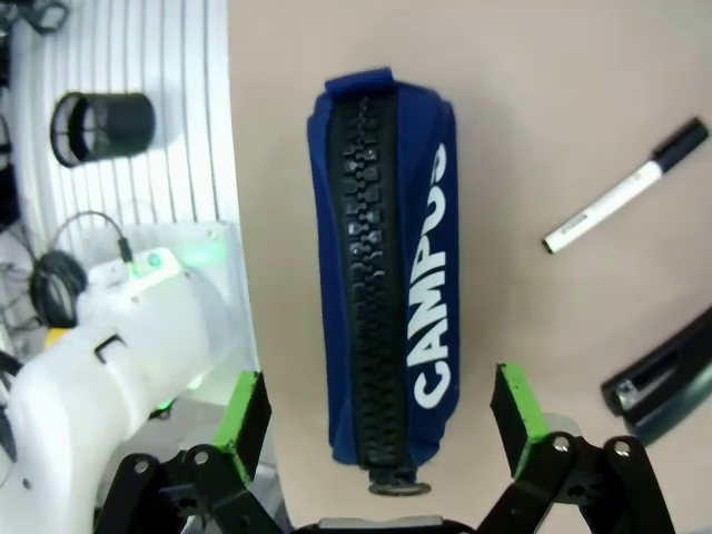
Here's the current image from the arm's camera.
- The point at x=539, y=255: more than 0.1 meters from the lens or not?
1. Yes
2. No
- 1
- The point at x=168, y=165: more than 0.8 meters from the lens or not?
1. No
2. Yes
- 1
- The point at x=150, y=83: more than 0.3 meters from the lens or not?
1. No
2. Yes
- 2
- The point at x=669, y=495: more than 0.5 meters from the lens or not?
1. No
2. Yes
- 1
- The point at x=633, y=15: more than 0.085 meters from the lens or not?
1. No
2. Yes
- 2
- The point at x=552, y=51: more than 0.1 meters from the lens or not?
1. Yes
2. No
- 1
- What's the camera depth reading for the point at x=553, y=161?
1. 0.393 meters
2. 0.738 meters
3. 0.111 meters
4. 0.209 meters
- 4
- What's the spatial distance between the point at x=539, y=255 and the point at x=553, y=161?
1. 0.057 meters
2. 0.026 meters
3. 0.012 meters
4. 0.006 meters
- 1
